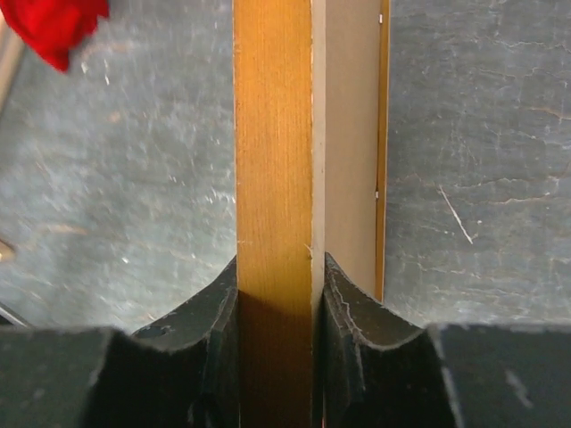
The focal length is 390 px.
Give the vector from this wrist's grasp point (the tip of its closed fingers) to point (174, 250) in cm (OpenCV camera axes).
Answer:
(-14.4, 3.0, 35.6)

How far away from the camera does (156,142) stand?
20.43 inches

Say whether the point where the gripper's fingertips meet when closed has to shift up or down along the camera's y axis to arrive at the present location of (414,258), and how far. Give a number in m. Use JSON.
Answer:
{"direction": "down", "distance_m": 0.031}

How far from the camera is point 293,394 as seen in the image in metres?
0.104

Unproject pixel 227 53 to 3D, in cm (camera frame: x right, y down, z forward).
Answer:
(-7.5, -20.6, 49.3)

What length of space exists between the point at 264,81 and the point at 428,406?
3.28 inches

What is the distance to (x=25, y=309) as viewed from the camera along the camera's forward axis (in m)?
0.576

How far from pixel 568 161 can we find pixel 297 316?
1.315 feet

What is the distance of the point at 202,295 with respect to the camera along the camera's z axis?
0.098m

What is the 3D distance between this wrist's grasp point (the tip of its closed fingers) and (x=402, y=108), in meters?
0.336

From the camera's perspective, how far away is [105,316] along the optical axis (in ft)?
1.748

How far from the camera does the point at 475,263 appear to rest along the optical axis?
40.1cm

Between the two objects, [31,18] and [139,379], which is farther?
[31,18]

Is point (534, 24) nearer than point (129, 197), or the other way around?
point (534, 24)

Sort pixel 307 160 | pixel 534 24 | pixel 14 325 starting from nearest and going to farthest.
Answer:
pixel 307 160 → pixel 534 24 → pixel 14 325

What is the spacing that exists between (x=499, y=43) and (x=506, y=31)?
1.3cm

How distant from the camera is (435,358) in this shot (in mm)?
33

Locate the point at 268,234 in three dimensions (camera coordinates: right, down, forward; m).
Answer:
(-0.005, 0.005, 0.102)

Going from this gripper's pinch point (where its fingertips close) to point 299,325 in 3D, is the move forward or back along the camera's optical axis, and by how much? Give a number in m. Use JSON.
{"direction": "back", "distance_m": 0.047}

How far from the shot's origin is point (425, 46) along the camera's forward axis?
423 mm

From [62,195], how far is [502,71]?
1.937 feet

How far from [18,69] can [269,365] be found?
694mm

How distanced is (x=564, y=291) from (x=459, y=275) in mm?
97

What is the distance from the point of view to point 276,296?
103 mm

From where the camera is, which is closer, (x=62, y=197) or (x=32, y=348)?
(x=32, y=348)

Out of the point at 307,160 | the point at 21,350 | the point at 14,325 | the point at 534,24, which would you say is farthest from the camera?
the point at 14,325

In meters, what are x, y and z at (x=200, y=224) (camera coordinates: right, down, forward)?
(-0.109, 0.013, 0.495)
